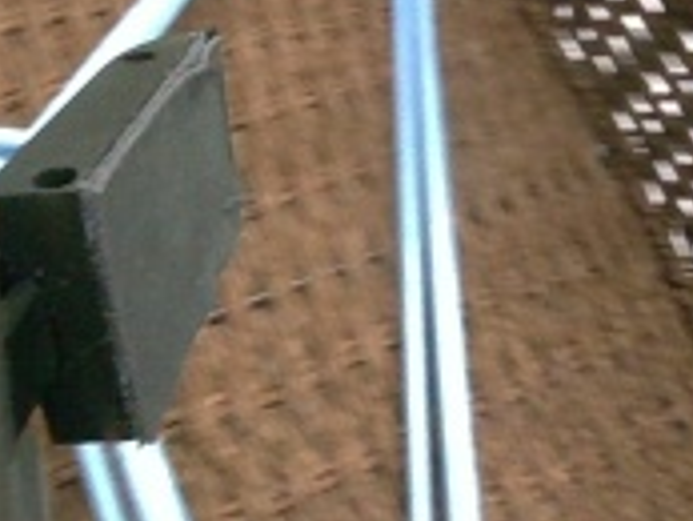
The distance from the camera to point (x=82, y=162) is 0.083 m.
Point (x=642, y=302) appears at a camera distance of 0.255 m.
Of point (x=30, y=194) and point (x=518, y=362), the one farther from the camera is point (x=518, y=362).
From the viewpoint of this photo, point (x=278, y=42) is 0.268 m away.
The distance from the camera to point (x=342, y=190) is 0.252 m.
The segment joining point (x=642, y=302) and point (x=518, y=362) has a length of 0.046 m.
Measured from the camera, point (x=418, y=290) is 0.243 m away.
